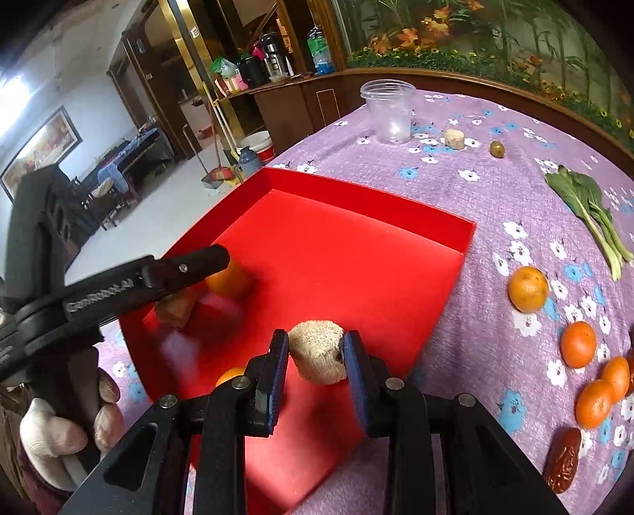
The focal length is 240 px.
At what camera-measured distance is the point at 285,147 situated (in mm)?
1551

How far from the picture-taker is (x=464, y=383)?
11.6cm

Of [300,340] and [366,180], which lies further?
[366,180]

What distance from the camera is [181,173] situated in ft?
8.653

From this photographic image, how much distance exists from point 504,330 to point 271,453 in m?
0.172

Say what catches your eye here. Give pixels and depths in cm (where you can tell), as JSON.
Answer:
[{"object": "beige fuzzy chunk", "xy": [317, 356], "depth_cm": 11.8}, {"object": "purple desk", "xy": [495, 189], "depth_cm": 20.2}, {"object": "date", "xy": [562, 460]}]

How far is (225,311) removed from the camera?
0.192 metres

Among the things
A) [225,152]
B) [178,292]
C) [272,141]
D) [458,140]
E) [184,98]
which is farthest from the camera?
[184,98]

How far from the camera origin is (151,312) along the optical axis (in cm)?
21.5

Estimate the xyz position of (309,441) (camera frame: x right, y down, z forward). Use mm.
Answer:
(-3, 101, 120)

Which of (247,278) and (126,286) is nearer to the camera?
(126,286)

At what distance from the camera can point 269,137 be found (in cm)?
158.1

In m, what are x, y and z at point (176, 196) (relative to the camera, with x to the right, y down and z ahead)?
(-1.462, -0.817, 2.211)

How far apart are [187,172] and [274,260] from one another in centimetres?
309.0

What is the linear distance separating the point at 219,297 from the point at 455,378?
0.635ft

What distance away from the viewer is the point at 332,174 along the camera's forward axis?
0.912 feet

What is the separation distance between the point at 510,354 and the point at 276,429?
0.525 ft

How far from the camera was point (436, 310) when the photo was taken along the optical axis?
0.490 ft
